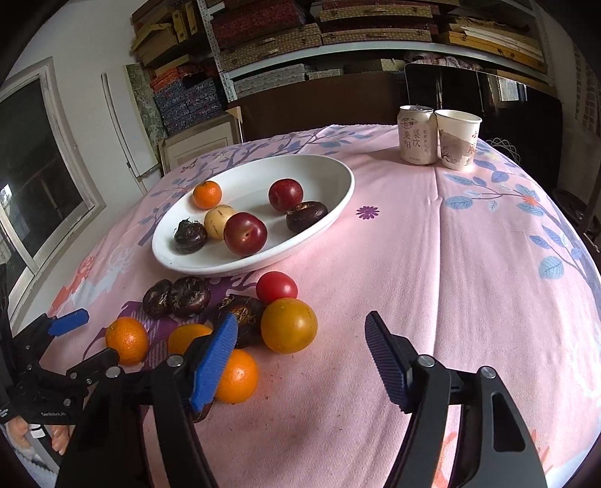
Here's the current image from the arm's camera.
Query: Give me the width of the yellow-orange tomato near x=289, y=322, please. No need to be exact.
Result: 36 mm
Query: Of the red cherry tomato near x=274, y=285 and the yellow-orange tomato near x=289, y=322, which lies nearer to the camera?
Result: The yellow-orange tomato
